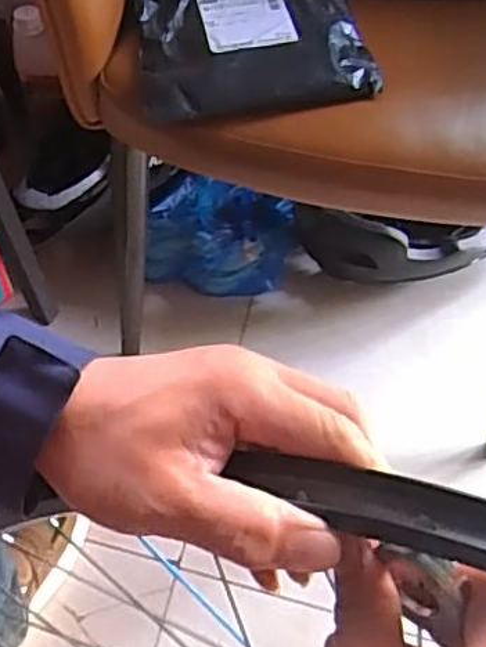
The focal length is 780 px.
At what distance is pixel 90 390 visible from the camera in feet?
1.032

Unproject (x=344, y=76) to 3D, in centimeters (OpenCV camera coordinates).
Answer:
(8.1, -19.6, 60.2)

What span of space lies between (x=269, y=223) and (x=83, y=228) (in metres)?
0.236

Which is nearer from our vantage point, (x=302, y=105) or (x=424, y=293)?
(x=302, y=105)

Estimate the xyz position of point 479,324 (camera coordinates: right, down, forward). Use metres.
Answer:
(0.303, -0.003, 1.033)

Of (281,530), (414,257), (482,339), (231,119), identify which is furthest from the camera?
(482,339)

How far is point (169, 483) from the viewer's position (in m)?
0.297

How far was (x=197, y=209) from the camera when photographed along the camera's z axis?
981 millimetres

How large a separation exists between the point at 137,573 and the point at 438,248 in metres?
0.494

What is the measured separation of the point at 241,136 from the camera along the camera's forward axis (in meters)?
0.599

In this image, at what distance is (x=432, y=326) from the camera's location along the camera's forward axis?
100.8 centimetres

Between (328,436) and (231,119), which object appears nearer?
(328,436)

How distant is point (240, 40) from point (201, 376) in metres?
0.399

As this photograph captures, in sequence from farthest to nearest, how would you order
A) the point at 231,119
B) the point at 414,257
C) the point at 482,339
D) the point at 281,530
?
the point at 482,339, the point at 414,257, the point at 231,119, the point at 281,530

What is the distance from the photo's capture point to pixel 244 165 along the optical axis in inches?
24.12

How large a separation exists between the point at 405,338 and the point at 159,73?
519 mm

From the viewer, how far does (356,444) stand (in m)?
0.315

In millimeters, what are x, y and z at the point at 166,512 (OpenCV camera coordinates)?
(-28, 67, 296)

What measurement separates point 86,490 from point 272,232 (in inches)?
28.10

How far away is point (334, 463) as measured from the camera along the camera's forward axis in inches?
12.50

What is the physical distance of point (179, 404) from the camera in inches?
12.06

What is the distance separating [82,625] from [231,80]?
55.9 centimetres

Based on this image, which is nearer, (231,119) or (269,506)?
(269,506)
